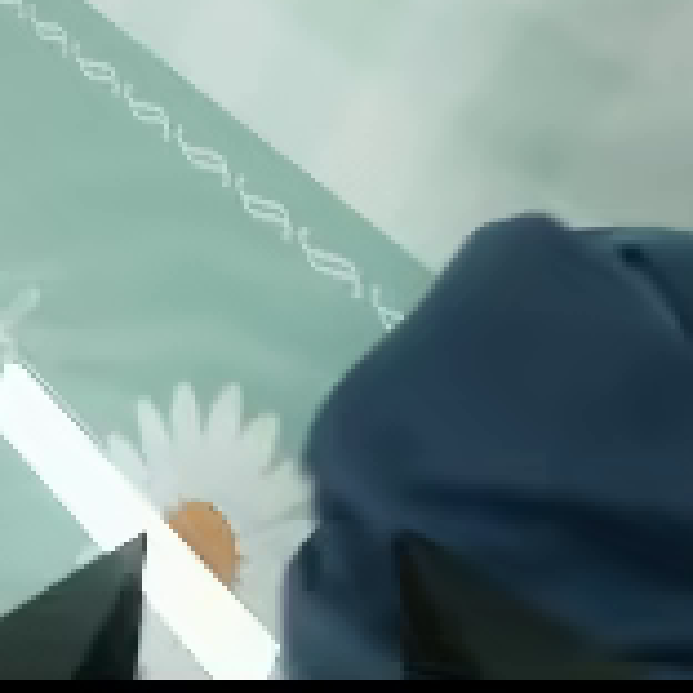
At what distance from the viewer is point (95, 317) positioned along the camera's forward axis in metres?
0.409

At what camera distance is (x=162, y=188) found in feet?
1.284

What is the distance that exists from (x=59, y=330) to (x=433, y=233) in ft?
0.588

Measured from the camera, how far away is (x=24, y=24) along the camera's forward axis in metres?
0.446

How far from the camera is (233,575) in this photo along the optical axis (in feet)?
1.180

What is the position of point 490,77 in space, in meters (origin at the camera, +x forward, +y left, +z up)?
(0.315, -0.043, 0.082)

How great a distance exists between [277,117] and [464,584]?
0.229 metres

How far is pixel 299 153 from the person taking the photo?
0.353m

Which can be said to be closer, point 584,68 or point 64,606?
point 64,606

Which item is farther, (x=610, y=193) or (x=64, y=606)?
(x=610, y=193)

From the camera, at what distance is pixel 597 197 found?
295 mm

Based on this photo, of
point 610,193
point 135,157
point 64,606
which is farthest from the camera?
point 135,157

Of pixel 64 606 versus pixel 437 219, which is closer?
pixel 64 606

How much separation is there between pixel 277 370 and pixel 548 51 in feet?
0.442

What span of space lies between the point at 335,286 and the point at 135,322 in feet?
0.318

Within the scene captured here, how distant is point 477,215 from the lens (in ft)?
1.034

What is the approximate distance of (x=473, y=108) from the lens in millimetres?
318

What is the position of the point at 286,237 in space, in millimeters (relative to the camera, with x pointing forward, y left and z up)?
(355, 21, 38)

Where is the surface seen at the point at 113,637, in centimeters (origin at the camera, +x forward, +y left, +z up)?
(15.8, 3.7, -4.6)

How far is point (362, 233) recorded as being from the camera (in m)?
0.337

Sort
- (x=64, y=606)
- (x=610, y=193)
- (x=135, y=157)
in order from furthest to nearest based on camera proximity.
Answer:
(x=135, y=157)
(x=610, y=193)
(x=64, y=606)

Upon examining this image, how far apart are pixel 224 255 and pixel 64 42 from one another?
0.136m
